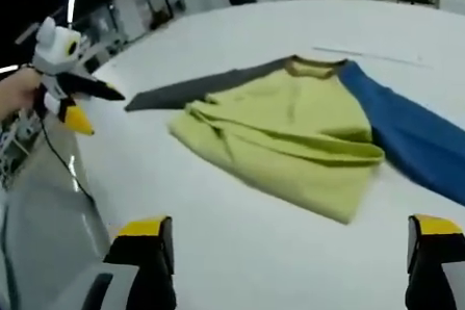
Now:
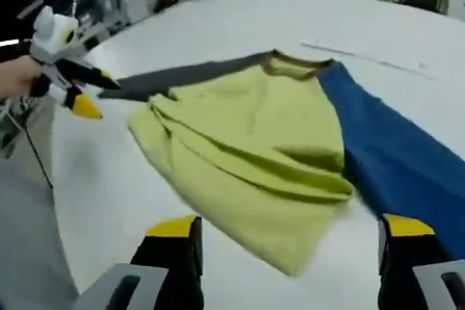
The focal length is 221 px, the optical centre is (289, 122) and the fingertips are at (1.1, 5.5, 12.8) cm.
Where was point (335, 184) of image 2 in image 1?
[368, 151]
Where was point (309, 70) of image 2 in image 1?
[327, 69]
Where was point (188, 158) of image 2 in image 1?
[247, 147]
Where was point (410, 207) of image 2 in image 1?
[431, 168]
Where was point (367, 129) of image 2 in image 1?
[386, 112]
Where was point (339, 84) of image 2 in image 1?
[356, 80]
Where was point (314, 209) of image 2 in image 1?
[356, 171]
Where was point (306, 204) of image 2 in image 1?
[349, 168]
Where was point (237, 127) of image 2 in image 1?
[281, 119]
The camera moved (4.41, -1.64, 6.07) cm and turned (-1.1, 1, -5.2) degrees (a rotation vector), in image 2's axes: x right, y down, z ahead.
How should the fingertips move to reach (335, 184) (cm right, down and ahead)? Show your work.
Same point in image 1: (368, 151)
Lens distortion: small
Corrected for the turn = (368, 151) rotated by (1.1, -1, 5.2) degrees = (361, 153)
Shift in y = 153 − 184 = -31 px
Pixels from centre = 153 − 122 = 31 px
Depth = (focal length × move down − pixels from centre × move ahead) / shift = (221 × (-1.64) − 31 × 6.07) / (-31) = (-362.44 − 188.17) / (-31) = -550.61 / (-31) = 17.8 cm
Right of the camera ≈ 3.8 cm
Down from the camera ≈ 5.2 cm
Offset = (right, down, depth) − fingertips = (3.8, 5.2, 17.8) − (1.1, 5.5, 12.8) = (2.7, -0.3, 5.0) cm
Between the fingers? no
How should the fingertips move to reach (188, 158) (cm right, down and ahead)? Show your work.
Same point in image 1: (247, 147)
Lens distortion: too large to triangulate
Depth by eye ≈ 21.4 cm
Right of the camera ≈ -10.6 cm
Down from the camera ≈ 3.8 cm
Offset = (right, down, depth) − fingertips = (-10.6, 3.8, 21.4) − (1.1, 5.5, 12.8) = (-11.7, -1.7, 8.6) cm
Between the fingers? no
